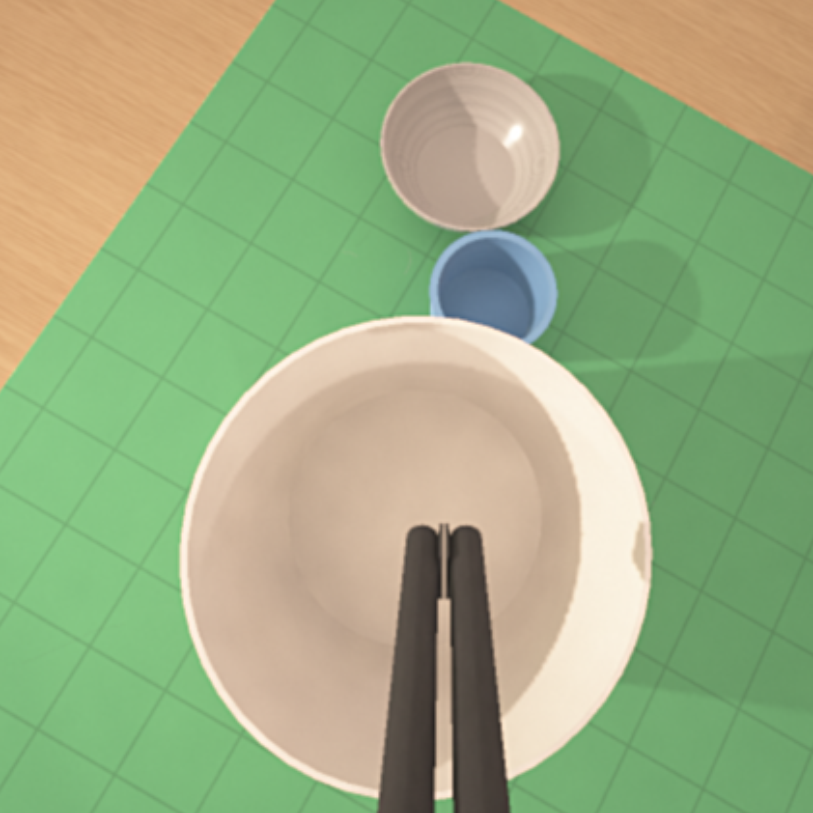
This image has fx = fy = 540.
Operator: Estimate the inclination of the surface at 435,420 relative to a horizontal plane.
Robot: 0°
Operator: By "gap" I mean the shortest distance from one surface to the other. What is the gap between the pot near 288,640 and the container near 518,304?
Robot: 0.015 m
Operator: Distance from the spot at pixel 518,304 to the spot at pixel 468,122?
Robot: 0.125 m
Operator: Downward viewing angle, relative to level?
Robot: 83°
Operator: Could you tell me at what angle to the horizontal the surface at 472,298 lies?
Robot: 0°
